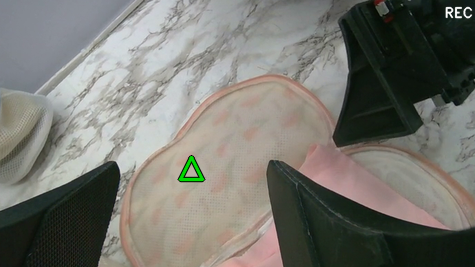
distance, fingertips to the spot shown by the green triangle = 26.6 centimetres
